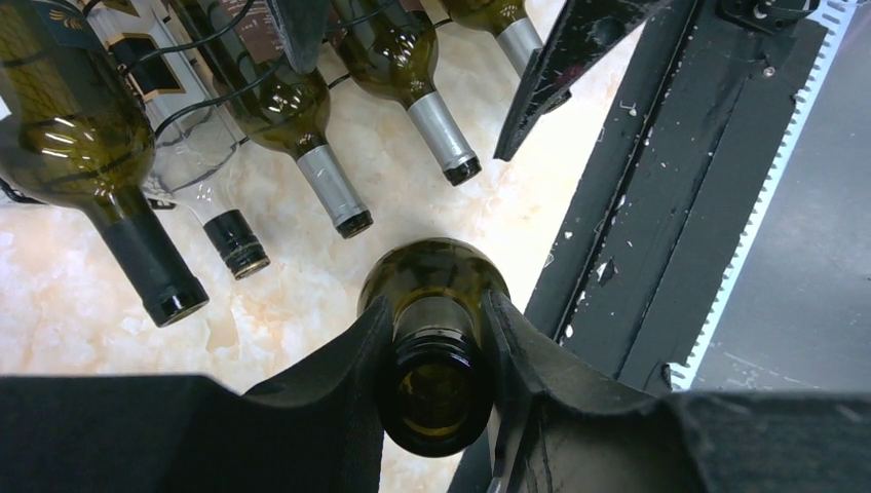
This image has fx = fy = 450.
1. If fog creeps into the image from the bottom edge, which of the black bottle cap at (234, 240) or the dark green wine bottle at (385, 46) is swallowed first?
the black bottle cap
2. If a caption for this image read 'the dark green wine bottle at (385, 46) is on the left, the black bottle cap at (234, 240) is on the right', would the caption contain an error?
yes
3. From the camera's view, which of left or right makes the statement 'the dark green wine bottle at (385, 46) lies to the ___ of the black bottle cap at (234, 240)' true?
right
